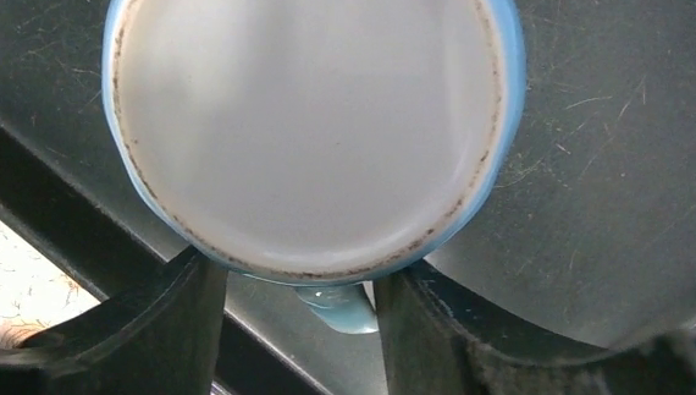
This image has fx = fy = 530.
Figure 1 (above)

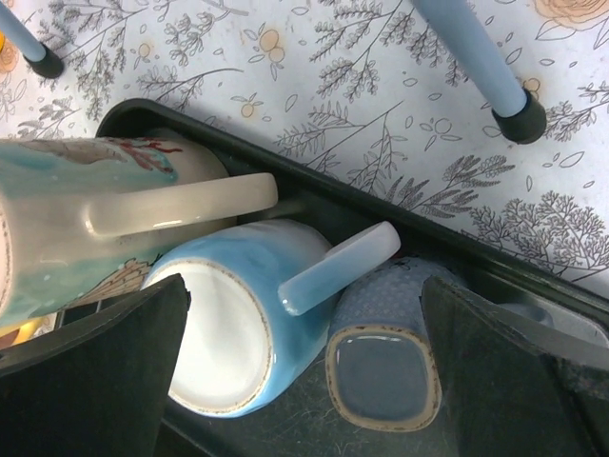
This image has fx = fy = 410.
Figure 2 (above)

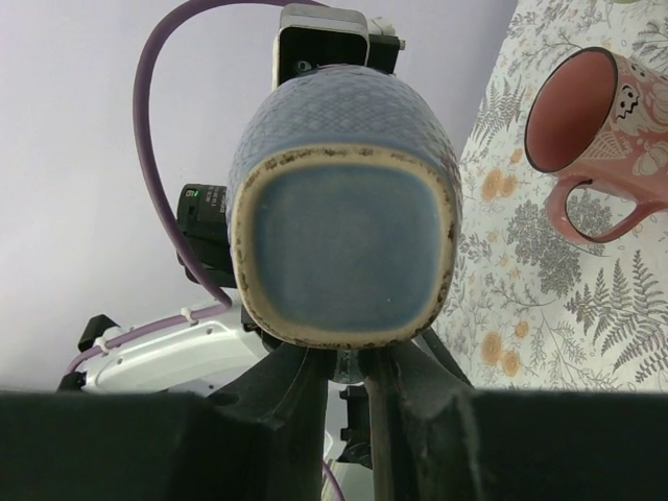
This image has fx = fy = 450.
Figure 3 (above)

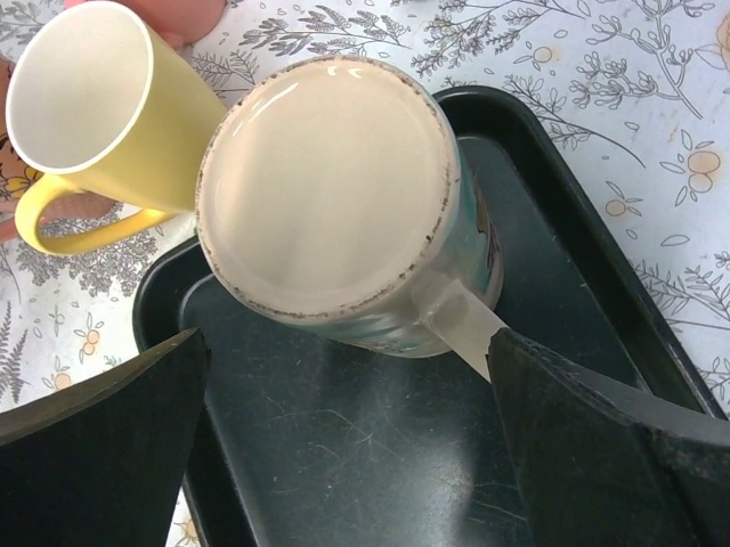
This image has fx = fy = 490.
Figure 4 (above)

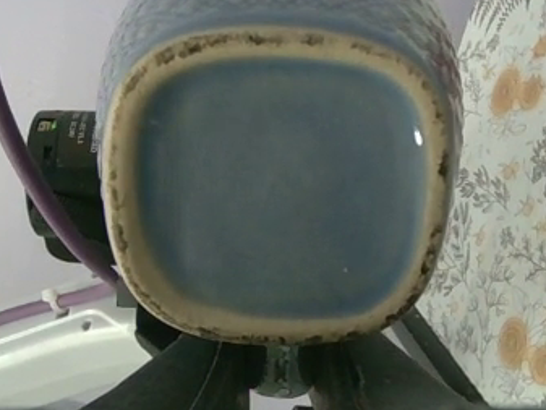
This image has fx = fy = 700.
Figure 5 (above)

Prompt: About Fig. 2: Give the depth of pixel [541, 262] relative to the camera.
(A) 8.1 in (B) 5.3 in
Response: A

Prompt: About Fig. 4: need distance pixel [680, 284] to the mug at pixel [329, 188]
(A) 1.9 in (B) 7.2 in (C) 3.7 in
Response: B

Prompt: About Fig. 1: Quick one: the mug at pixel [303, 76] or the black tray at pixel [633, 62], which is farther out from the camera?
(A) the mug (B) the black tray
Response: B

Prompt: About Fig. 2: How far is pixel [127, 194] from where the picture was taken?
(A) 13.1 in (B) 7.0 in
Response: B

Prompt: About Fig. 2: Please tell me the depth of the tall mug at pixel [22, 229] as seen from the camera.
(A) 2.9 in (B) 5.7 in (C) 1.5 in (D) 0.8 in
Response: B

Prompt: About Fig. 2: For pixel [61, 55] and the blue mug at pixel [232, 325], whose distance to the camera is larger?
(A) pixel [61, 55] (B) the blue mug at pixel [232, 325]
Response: A

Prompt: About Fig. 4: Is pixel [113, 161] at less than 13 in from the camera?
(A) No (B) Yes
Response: B

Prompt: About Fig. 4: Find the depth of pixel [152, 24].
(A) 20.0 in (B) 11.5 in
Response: B

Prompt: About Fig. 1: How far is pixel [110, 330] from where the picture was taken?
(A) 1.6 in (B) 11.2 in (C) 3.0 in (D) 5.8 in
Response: C

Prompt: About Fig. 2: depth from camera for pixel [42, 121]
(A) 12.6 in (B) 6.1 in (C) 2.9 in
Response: A

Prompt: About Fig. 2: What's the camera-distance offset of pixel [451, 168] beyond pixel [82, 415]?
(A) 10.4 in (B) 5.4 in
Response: B

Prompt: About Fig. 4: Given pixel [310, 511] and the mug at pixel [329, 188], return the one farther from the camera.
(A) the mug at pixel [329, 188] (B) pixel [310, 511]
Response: B

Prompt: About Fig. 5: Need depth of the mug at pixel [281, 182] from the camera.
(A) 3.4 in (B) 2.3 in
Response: A

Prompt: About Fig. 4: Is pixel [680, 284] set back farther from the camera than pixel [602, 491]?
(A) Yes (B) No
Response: A

